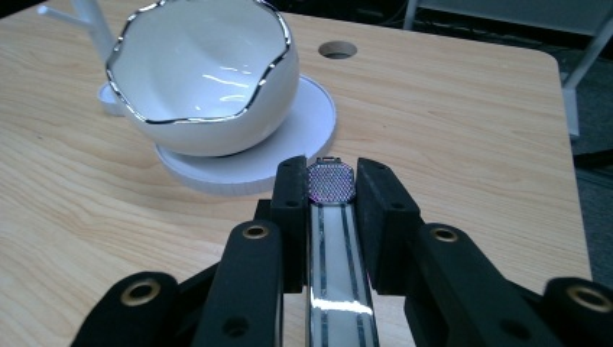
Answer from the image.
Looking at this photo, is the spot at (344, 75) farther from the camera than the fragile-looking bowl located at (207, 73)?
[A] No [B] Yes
[B] Yes
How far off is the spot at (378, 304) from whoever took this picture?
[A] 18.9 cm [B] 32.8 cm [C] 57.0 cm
[A] 18.9 cm
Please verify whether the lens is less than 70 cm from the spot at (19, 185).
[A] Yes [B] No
[A] Yes
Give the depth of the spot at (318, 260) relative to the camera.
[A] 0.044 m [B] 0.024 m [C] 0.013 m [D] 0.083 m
[D] 0.083 m
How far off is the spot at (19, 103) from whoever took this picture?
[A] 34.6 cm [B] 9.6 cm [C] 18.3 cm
[A] 34.6 cm
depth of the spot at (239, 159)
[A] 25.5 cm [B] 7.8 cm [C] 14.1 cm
[A] 25.5 cm
